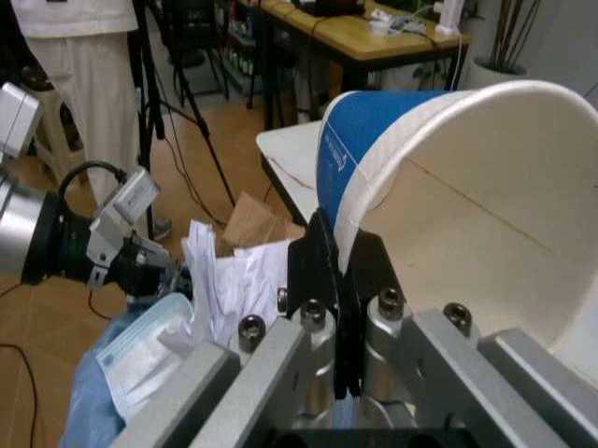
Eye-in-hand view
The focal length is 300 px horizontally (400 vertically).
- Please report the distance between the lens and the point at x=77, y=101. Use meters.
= 0.870
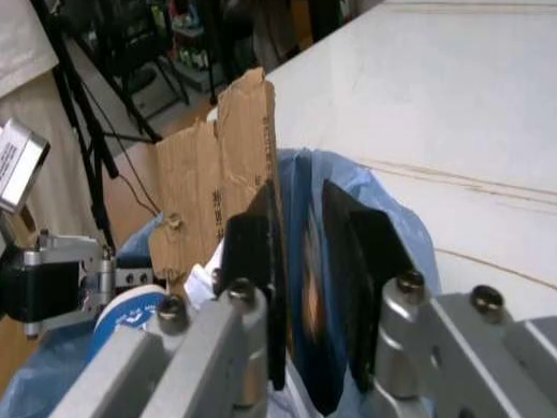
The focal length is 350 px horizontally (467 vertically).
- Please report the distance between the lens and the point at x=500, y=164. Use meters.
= 0.332
